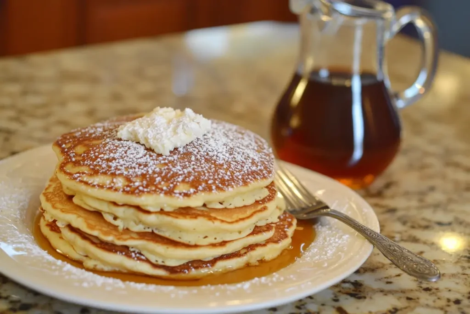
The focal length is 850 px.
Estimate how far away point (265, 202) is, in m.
0.447
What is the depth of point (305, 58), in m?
0.559
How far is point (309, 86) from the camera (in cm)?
54.8
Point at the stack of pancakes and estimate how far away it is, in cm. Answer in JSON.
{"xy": [164, 202], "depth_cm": 40.6}
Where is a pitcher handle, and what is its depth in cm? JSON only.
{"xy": [426, 52], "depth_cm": 59.5}
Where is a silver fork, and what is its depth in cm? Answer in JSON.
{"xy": [320, 208], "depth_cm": 48.0}
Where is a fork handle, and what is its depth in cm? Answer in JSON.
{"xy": [391, 249], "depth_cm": 42.5}
